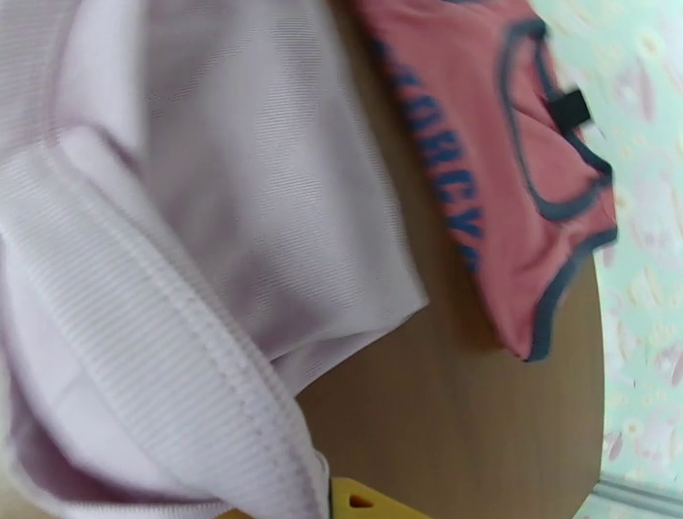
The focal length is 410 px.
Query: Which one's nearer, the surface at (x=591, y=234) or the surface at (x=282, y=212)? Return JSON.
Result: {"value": "surface at (x=282, y=212)"}
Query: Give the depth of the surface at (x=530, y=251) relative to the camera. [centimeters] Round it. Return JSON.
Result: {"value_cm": 27}
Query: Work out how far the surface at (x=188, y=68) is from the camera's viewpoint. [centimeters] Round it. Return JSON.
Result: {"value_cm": 16}
